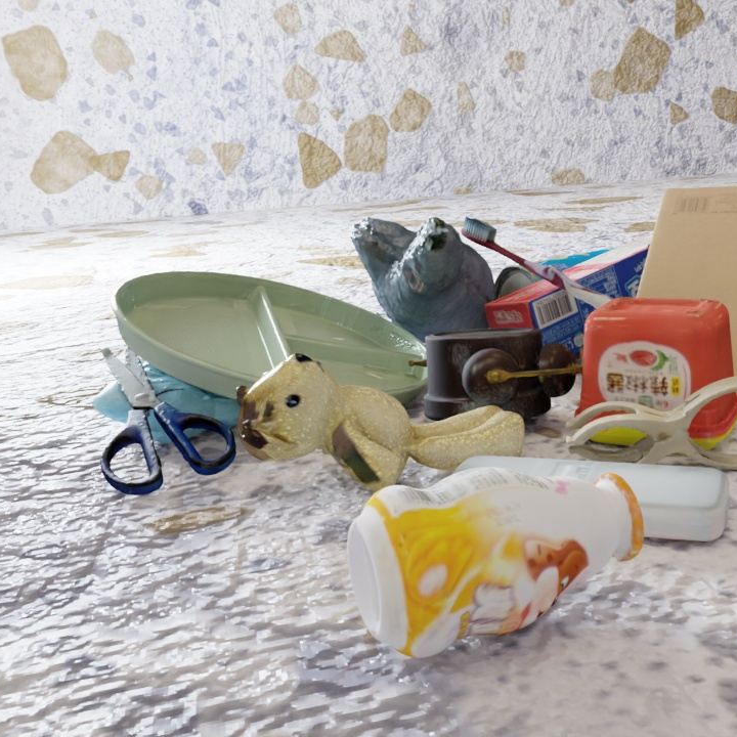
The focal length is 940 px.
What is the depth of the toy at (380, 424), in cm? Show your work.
Endpoints: (254, 382), (520, 454)
Actual size ≈ 14.9 cm
Size in pixels = √((520 − 254)² + (454 − 382)²) = 276 px
Distance = focal length × actual size ÷ size in pixels = 940 × 14.9 ÷ 276 = 50.7 cm
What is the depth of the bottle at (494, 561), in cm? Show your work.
Endpoints: (352, 584), (643, 522)
Actual size ≈ 11.3 cm
Size in pixels = √((643 − 352)² + (584 − 522)²) = 298 px
Distance = focal length × actual size ÷ size in pixels = 940 × 11.3 ÷ 298 = 35.6 cm
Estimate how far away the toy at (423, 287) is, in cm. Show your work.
Endpoints: (370, 279), (493, 279)
Actual size ≈ 10.5 cm
Size in pixels = 493 − 370 = 123 px
Distance = focal length × actual size ÷ size in pixels = 940 × 10.5 ÷ 123 = 80.2 cm
